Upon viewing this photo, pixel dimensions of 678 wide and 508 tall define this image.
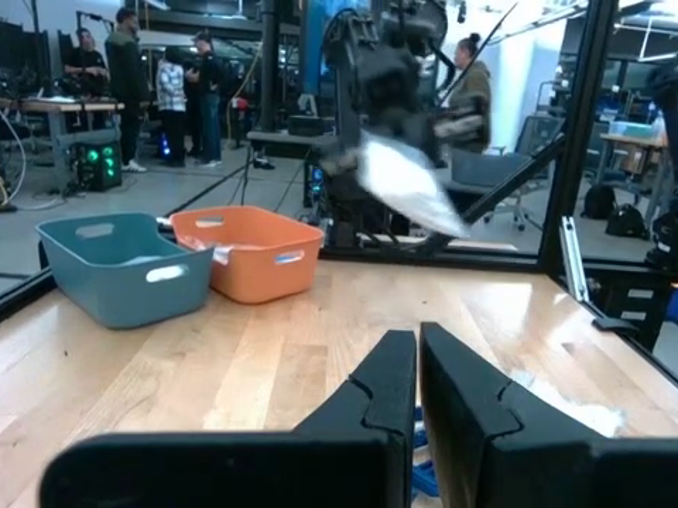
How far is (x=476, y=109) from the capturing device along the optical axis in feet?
1.530

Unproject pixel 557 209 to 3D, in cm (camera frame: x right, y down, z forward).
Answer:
(37.4, -7.6, 75.7)

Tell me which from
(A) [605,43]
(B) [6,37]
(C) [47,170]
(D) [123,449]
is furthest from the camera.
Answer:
(C) [47,170]

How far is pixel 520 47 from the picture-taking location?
346.6 centimetres

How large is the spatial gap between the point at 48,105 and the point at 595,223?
4428 mm

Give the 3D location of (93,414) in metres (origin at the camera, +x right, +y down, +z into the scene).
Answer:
(-0.195, 0.128, 0.377)

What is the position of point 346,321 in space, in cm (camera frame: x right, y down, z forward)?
(1.1, 8.2, 56.3)

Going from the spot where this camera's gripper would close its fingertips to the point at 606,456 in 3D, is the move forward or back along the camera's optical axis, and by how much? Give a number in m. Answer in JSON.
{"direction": "back", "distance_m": 0.074}

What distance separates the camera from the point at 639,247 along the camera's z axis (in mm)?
3204

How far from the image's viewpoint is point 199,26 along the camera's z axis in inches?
161.66

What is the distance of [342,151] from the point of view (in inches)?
19.15

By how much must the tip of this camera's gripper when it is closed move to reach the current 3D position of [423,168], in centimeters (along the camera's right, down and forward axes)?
(6.0, -10.0, 31.4)

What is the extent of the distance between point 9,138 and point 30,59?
0.657 m

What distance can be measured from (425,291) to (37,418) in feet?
1.573

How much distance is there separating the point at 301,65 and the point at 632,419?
1193mm

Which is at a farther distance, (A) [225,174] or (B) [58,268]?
(A) [225,174]

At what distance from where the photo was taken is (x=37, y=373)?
0.425 meters

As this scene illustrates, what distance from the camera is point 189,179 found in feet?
14.311

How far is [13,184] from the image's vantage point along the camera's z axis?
3.776 meters

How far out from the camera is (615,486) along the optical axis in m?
0.034

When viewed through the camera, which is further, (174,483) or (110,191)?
(110,191)

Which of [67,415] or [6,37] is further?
[6,37]

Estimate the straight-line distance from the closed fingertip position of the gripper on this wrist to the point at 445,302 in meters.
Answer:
0.547

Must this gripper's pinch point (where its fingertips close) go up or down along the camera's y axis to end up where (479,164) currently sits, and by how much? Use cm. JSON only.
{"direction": "up", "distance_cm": 26.5}

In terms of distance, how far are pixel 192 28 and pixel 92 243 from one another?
4.096 meters

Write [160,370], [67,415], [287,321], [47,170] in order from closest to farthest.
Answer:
[67,415] < [160,370] < [287,321] < [47,170]

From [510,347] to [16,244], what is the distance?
10.596 ft
